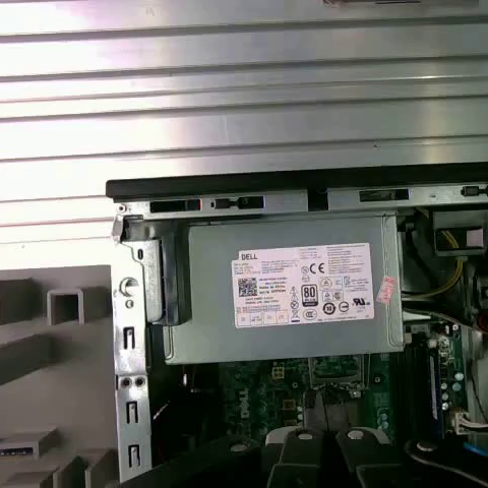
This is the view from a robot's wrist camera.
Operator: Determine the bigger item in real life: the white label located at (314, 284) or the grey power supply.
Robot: The grey power supply.
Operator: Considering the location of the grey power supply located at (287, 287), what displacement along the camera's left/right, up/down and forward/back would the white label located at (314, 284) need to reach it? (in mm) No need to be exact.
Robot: 15 millimeters to the left, then 2 millimeters down, then 0 millimeters back.
